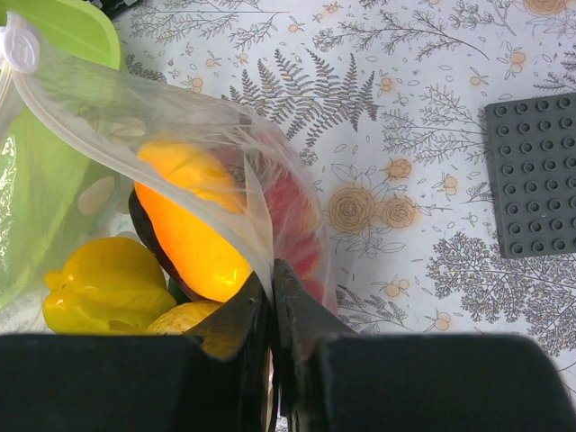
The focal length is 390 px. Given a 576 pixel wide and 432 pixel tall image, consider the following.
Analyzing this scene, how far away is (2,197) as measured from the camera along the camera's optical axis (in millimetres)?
168

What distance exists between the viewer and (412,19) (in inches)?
14.60

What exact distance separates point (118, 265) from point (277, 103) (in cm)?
22.3

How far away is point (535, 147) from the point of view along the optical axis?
0.32 metres

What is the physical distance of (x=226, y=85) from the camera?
0.38 metres

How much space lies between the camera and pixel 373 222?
1.125ft

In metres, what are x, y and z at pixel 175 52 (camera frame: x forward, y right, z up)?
(0.391, -0.114, 0.165)

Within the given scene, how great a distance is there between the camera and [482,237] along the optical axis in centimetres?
33.1

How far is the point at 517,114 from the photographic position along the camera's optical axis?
0.32 meters

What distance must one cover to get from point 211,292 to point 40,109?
0.373 feet

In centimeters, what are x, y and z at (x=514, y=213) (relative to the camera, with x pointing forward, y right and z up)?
(31.5, 18.1, 0.2)

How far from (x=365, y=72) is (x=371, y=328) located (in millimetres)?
232

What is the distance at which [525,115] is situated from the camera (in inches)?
12.53

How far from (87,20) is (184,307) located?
27.7cm

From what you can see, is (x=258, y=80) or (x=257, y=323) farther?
(x=258, y=80)

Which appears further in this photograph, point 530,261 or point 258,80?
point 258,80

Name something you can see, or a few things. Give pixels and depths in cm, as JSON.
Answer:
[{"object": "yellow fruit", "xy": [106, 284], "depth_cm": 20.3}, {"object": "orange fruit", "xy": [187, 225], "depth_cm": 20.6}, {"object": "grey studded plate", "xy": [574, 170], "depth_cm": 31.5}]

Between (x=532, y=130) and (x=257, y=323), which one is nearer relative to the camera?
(x=257, y=323)
